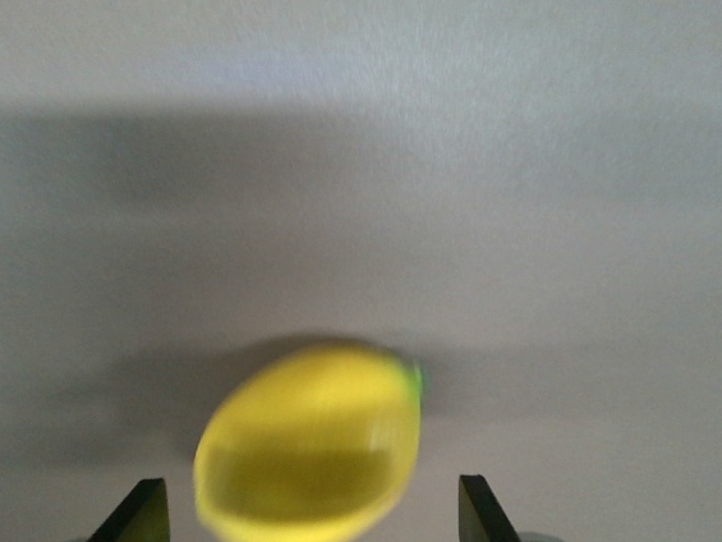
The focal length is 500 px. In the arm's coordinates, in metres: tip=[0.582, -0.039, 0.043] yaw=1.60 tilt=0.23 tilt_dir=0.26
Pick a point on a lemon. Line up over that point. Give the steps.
Lemon: pixel (308, 468)
Spot straight below the gripper: (314, 465)
Offset right in the image ≈ -0.002 m
Offset up in the image ≈ -0.002 m
Image right, in the arm's axes = (cos(yaw), sin(yaw)) = (cos(1.60), sin(1.60)) = (-0.029, 1.000)
Image up, in the arm's axes = (-sin(yaw), cos(yaw)) = (-1.000, -0.029)
Move = offset right * image right + offset up * image up = -0.002 * (-0.029, 1.000) + (-0.002) * (-1.000, -0.029) = (0.002, -0.002) m
Goal = tip + move = (0.582, -0.039) + (0.002, -0.002) = (0.584, -0.041) m
Distance to move = sqrt(0.002^2 + (-0.002)^2) = 0.003 m
Lined up already (within 0.02 m)? 0.003 < 0.02, so yes
